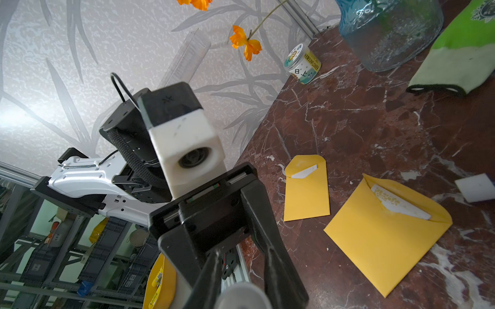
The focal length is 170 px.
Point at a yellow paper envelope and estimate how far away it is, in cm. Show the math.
Pixel: (384, 239)
Edge pixels: (351, 260), (415, 191)
Span in the image = sqrt((415 - 351)**2 + (260 - 191)**2) = 94 px
True span ~ 12.2 cm
Distance = focal length * true span / span in the image = 170 * 12.2 / 94 = 22.1 cm
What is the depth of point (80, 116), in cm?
63.8
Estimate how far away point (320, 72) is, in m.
0.546
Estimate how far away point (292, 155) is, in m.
0.477
